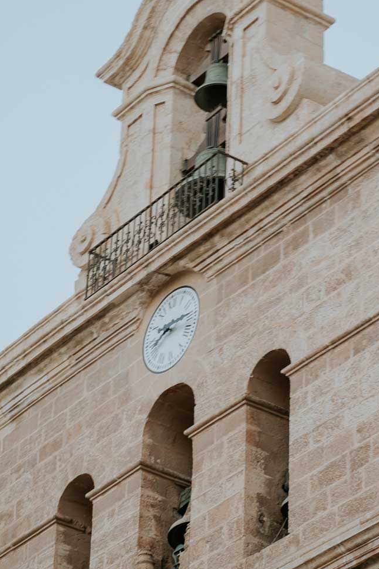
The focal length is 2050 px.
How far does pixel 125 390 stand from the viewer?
1942 cm

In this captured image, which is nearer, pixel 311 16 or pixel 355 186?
pixel 355 186

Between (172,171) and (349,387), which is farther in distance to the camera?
(172,171)

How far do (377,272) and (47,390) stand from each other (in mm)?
5093

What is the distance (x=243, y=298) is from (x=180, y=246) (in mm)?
1073

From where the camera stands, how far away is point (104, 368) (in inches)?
784

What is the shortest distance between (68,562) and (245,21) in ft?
18.6

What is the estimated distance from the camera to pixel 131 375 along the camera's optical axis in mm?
19418

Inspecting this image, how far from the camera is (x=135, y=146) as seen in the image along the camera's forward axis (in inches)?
861

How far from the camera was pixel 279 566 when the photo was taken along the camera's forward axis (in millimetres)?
16219

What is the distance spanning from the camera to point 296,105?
1923cm

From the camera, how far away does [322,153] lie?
17.6 meters

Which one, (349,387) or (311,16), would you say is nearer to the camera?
(349,387)

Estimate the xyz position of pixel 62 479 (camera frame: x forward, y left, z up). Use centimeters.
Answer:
(1991, 122, -188)

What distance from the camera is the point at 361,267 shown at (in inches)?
665

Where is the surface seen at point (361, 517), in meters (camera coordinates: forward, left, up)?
(15.61, -1.30, -1.76)

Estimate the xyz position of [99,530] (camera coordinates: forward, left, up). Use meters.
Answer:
(19.15, 0.84, -2.29)

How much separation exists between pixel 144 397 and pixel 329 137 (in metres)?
3.25

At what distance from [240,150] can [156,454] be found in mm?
3041

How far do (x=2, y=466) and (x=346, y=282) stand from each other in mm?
5564

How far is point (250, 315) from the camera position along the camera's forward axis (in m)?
18.0
